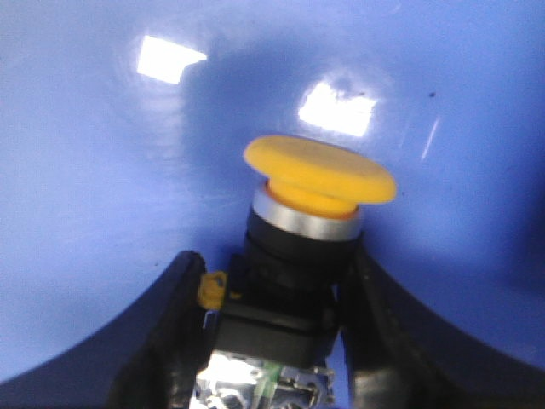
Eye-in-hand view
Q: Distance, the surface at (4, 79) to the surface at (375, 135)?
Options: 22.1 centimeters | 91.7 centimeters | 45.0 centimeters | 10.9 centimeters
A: 10.9 centimeters
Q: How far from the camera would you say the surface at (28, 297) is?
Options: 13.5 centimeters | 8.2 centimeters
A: 13.5 centimeters
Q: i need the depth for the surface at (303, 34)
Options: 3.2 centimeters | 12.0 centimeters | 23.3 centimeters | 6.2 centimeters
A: 12.0 centimeters
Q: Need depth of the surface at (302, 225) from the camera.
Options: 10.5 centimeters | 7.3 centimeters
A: 10.5 centimeters
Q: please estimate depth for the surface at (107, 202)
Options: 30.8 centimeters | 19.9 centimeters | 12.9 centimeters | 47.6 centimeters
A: 12.9 centimeters
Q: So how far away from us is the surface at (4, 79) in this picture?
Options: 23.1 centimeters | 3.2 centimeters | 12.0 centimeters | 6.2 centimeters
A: 12.0 centimeters
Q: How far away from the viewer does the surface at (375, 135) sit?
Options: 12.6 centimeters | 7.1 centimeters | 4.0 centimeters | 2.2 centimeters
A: 12.6 centimeters
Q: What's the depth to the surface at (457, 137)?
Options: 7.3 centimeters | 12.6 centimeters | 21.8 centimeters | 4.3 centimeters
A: 12.6 centimeters
